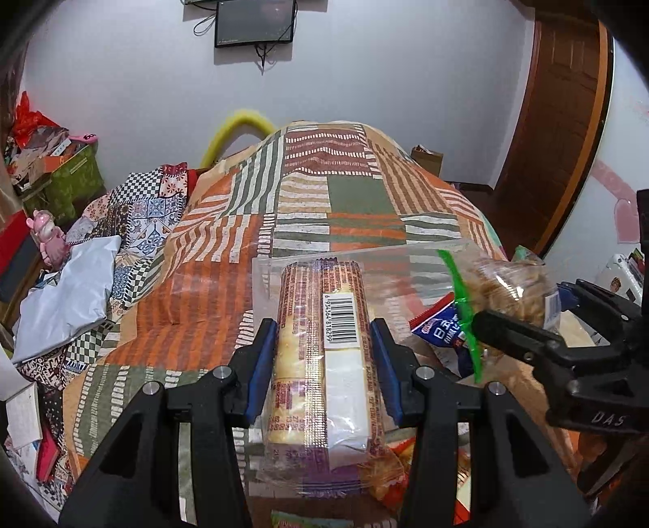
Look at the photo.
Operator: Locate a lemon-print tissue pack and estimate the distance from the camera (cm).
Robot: not in view
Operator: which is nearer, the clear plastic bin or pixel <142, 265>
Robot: not visible
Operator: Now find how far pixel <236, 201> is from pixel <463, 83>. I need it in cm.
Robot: 180.3 cm
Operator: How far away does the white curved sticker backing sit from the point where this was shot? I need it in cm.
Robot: not in the image
